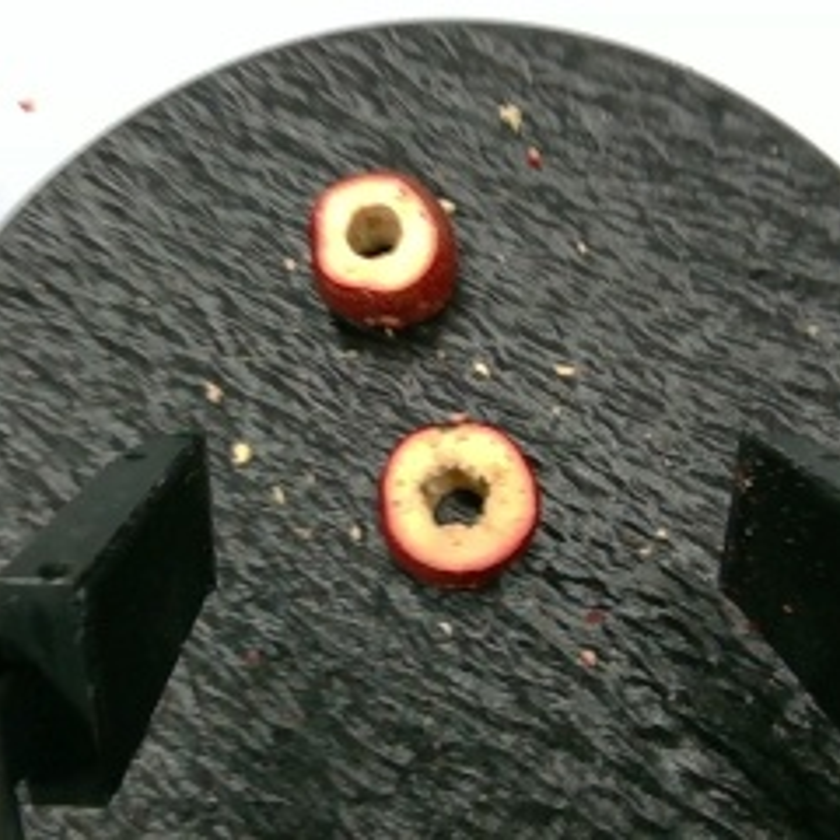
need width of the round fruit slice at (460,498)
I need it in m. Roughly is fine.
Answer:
It measures about 0.03 m.
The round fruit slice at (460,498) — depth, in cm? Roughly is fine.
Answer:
14 cm or so.
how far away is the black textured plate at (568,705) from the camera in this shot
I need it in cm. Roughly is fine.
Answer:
Roughly 13 cm from the viewpoint.
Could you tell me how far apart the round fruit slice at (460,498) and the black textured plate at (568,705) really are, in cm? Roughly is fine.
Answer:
roughly 4 cm
